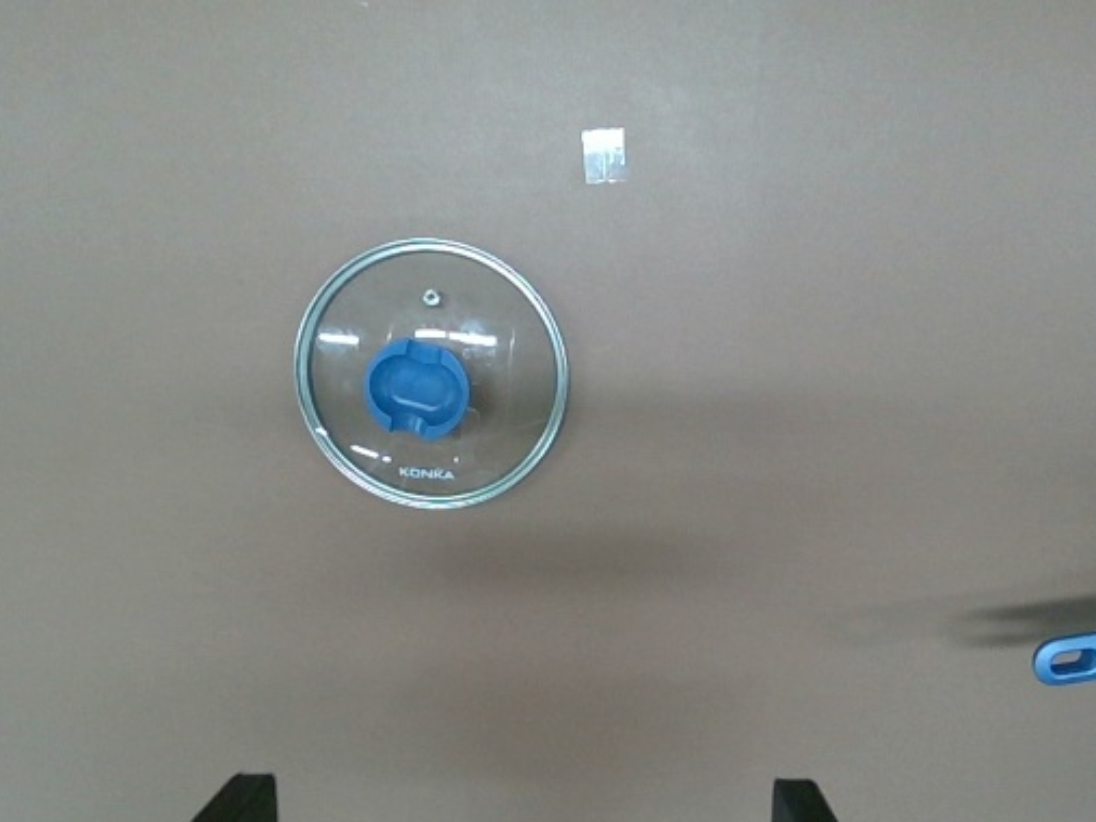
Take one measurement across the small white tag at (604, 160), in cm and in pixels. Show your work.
True size ≈ 3.1 cm
Edge pixels: (604, 128), (604, 182)
Size in pixels = 182 - 128 = 54 px
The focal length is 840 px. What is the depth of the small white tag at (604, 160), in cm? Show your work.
Distance from the camera = focal length · true size / size in pixels = 840 · 3.1 / 54 = 48.2 cm
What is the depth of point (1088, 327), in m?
0.53
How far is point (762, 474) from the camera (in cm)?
55.3
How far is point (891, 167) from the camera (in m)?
0.50
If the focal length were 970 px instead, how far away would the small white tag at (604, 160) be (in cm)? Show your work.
Distance from the camera = focal length · true size / size in pixels = 970 · 3.1 / 54 = 55.7 cm
